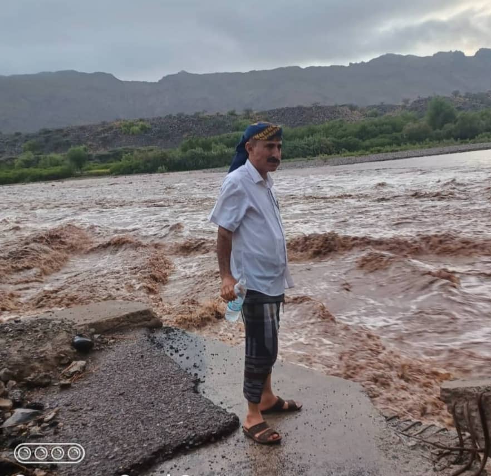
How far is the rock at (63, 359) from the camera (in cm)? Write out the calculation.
Edge pixels: (56, 357), (71, 357)
Physical size ≈ 12.5 cm
Size in the image = 71 - 56 = 15 px
Focal length ≈ 500 px
Depth = focal length · physical size / size in the image = 500 · 12.5 / 15 = 416.7 cm
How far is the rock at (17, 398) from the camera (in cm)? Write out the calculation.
Edge pixels: (16, 388), (16, 406)
Physical size ≈ 13.1 cm
Size in the image = 406 - 388 = 18 px
Depth = focal length · physical size / size in the image = 500 · 13.1 / 18 = 363.9 cm
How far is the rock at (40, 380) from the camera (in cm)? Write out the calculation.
Edge pixels: (25, 381), (51, 378)
Physical size ≈ 20.1 cm
Size in the image = √((51 - 25)² + (381 - 378)²) = 26 px
Depth = focal length · physical size / size in the image = 500 · 20.1 / 26 = 386.5 cm
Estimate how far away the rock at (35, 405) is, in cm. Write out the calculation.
Edge pixels: (25, 405), (44, 407)
Physical size ≈ 12.5 cm
Size in the image = √((44 - 25)² + (407 - 405)²) = 19 px
Depth = focal length · physical size / size in the image = 500 · 12.5 / 19 = 328.9 cm
